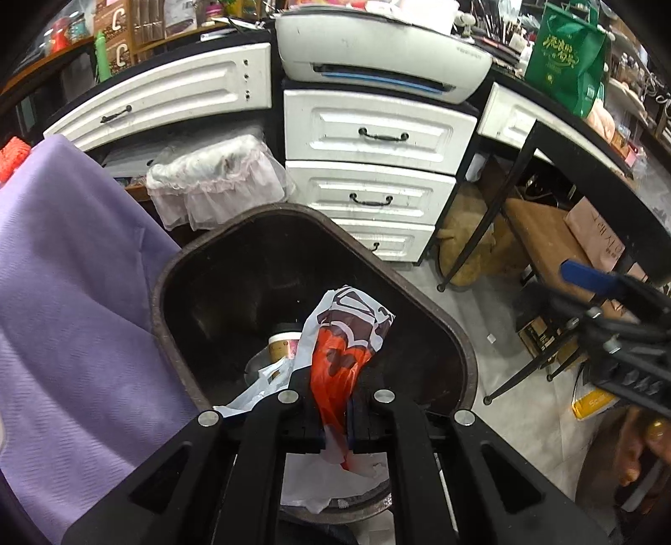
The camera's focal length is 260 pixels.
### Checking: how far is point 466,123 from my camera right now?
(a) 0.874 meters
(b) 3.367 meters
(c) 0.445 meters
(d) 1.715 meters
(c) 0.445 meters

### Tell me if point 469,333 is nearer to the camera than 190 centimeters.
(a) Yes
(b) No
(a) Yes

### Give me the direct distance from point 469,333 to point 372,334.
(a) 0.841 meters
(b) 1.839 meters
(a) 0.841 meters

